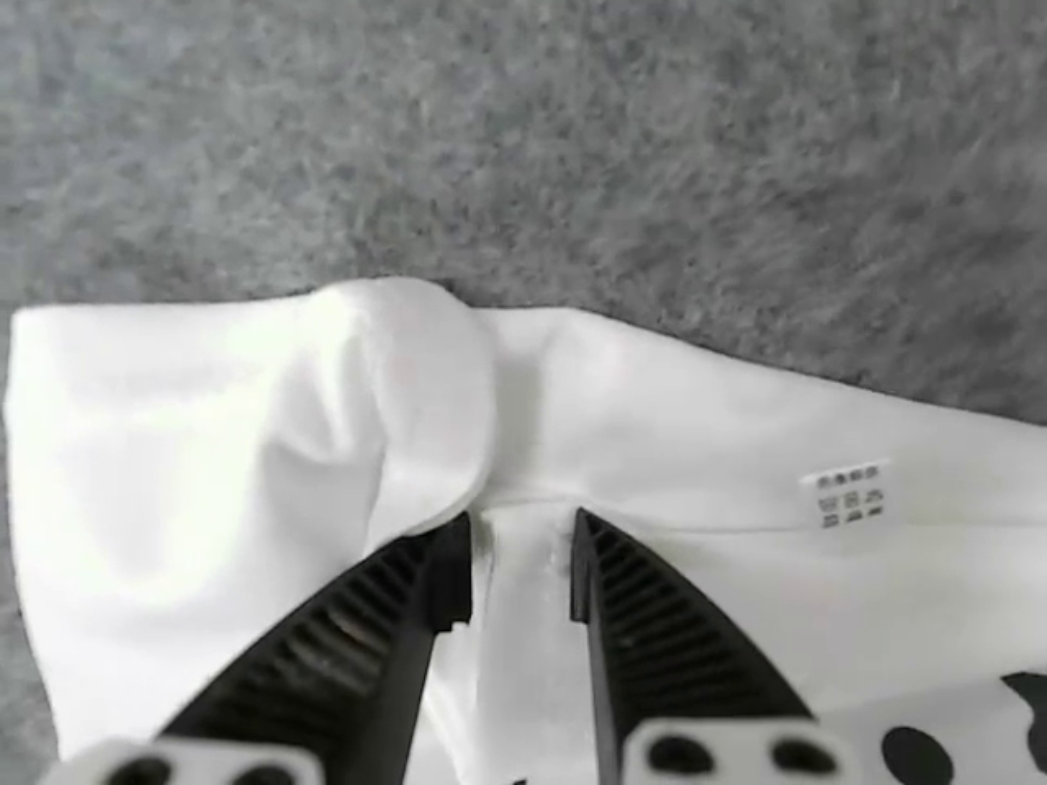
To pick up the small tag, how wide is it across? Report lengths in cm. No need to be exact. Say it as you would aloud. Answer: one centimetre
